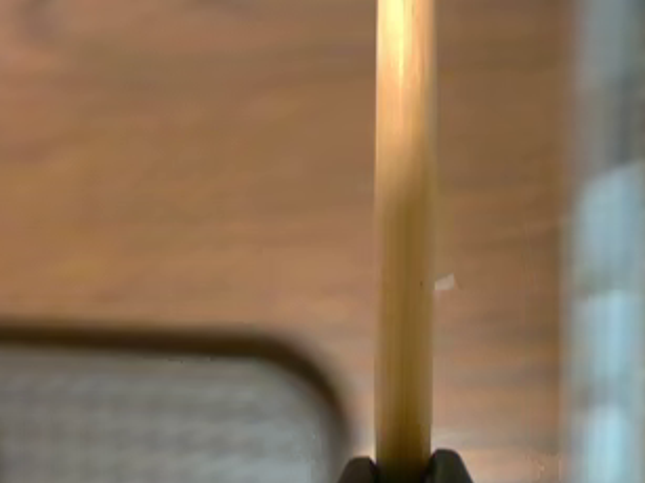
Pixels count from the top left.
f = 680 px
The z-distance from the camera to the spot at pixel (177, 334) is 13.6 inches.
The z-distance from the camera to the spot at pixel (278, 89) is 13.4 inches.
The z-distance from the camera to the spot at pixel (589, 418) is 11.3 inches.
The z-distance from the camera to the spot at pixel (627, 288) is 10.9 inches.
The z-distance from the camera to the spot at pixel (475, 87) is 12.3 inches.
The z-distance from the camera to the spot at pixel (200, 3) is 13.9 inches.
